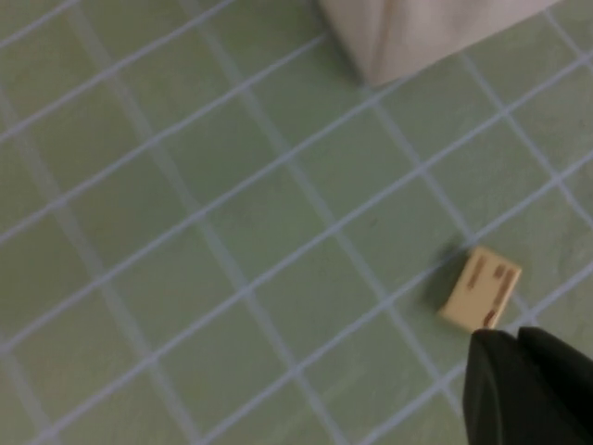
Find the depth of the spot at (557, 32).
around 294 mm

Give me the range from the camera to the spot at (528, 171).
around 278 mm

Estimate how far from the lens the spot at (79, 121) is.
around 279 mm

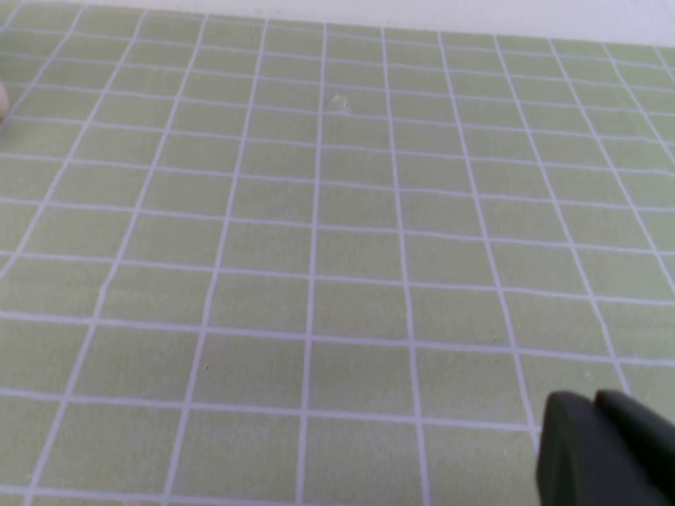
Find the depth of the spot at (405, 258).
around 380 mm

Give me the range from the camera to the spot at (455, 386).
around 319 mm

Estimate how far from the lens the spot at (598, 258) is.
around 401 mm

